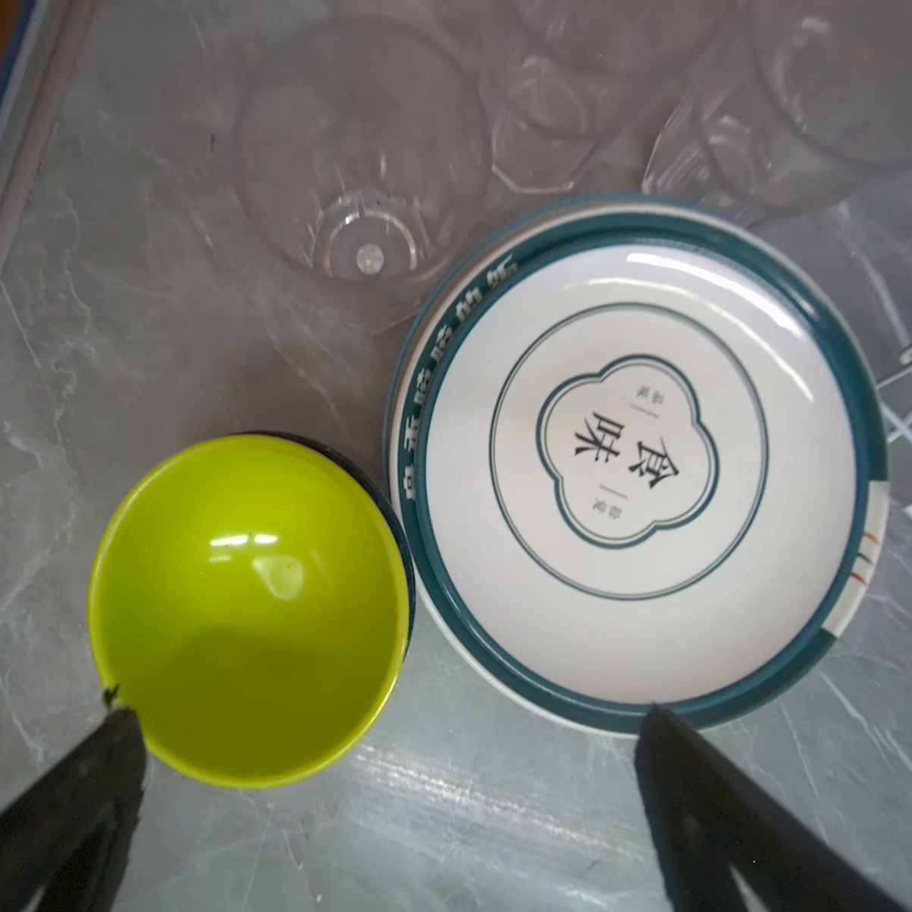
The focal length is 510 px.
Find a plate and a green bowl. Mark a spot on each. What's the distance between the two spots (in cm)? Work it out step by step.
Plate: pixel (638, 473), depth ≈ 21.8 cm
Green bowl: pixel (253, 568), depth ≈ 20.9 cm
Gap in the image plane ≈ 16.6 cm
Depth gap = 21.8 − 20.9 = 0.9 cm
Straight-line distance = √(gap in the image plane² + depth gap²) = √(16.6² + 0.9²) = 16.6 cm
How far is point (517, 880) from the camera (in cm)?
24.4
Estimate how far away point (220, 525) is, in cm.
20.0
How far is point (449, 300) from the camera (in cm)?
20.7
